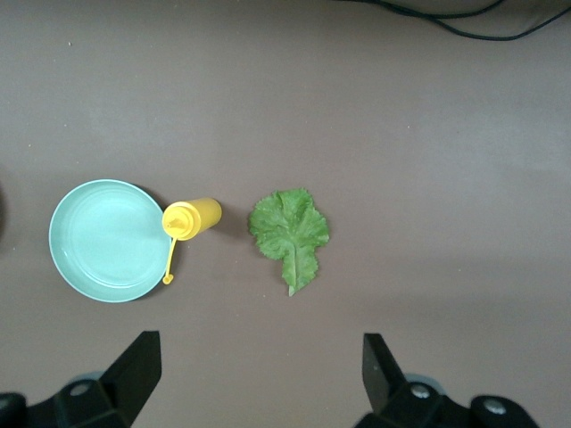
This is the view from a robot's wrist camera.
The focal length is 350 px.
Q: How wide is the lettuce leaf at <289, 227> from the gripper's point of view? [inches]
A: approximately 4.4 inches
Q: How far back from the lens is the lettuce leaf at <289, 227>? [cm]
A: approximately 54.6 centimeters
